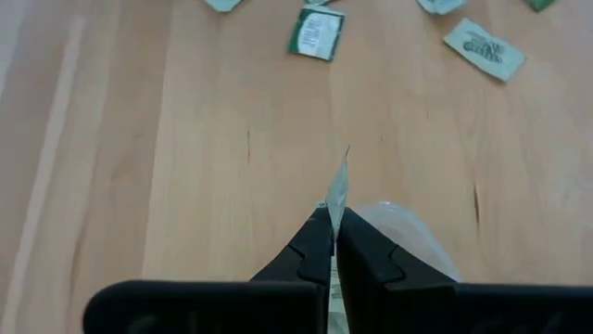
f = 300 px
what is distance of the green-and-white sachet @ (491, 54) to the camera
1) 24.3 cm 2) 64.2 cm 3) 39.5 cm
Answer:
1)
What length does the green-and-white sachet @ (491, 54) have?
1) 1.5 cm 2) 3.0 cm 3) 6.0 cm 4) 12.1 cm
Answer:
3)
